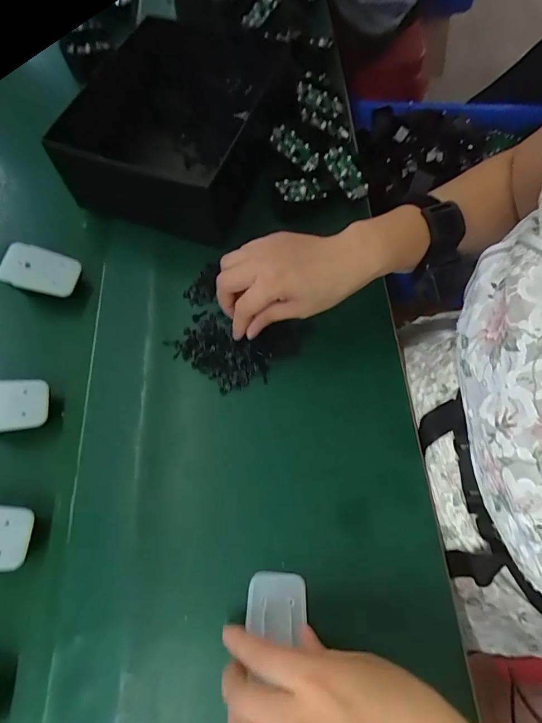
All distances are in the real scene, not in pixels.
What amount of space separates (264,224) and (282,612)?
1.184 feet

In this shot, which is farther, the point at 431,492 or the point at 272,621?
the point at 431,492

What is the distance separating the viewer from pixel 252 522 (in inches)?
13.66

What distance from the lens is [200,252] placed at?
0.451 m

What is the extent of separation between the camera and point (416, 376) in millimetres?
375

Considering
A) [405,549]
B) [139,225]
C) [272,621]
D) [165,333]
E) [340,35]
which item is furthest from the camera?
[340,35]

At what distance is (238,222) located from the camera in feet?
1.365

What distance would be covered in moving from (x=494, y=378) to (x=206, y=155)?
41.5cm

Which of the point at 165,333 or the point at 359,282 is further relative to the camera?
the point at 165,333

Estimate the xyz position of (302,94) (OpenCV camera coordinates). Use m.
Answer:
(0.037, -0.317, 0.472)

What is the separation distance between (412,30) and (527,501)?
1046 mm

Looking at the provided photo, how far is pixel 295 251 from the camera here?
324 mm

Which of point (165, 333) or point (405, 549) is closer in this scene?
point (405, 549)

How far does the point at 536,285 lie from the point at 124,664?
14.33 inches

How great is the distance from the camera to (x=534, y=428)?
0.194 metres

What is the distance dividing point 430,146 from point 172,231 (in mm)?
542

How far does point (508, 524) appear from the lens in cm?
22.1

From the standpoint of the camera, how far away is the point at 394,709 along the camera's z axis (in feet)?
0.688

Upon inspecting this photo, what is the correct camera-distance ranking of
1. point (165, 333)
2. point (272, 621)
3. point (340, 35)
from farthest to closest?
point (340, 35) → point (165, 333) → point (272, 621)

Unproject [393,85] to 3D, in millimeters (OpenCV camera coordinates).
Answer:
(309, -694, 998)

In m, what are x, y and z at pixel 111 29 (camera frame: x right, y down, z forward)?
(-0.211, -0.439, 0.525)

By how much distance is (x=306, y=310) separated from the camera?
0.336m

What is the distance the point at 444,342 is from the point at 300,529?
0.216 m
